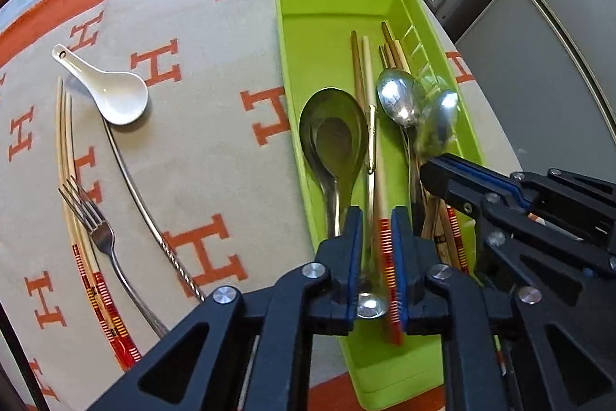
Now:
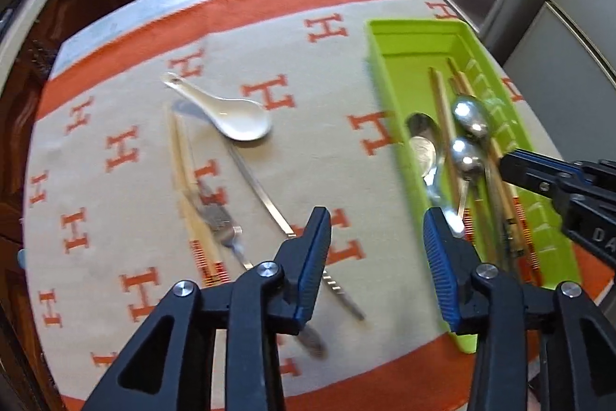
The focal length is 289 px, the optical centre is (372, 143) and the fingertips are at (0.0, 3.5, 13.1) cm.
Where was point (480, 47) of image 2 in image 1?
[424, 12]
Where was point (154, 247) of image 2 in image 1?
[47, 249]
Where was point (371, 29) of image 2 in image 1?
out of view
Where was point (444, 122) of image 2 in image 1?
[364, 104]
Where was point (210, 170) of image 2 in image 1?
[89, 159]
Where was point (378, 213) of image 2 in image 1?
[266, 221]
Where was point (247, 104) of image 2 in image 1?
[129, 79]
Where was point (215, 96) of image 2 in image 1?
[98, 70]
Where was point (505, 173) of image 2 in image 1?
[425, 181]
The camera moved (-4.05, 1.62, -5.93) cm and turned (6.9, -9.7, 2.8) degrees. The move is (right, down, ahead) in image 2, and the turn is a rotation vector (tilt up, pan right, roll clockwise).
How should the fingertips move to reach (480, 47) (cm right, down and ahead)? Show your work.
In image 1: (424, 12)
Lens distortion: too large to triangulate
Estimated depth ≈ 27.9 cm
Right of the camera ≈ 11.4 cm
Down from the camera ≈ -10.2 cm
Offset = (right, down, depth) - fingertips = (11.4, -10.2, 27.9) - (0.0, 3.5, 13.1) = (11.4, -13.7, 14.8) cm
Would the fingertips close on that exact spot? no
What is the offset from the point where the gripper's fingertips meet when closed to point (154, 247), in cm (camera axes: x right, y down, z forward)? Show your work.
In image 1: (47, 249)
Lens distortion: too large to triangulate
Estimated depth ≈ 18.3 cm
Right of the camera ≈ -18.7 cm
Down from the camera ≈ 8.9 cm
Offset = (right, down, depth) - fingertips = (-18.7, 8.9, 18.3) - (0.0, 3.5, 13.1) = (-18.7, 5.4, 5.2) cm
Would the fingertips close on that exact spot? no
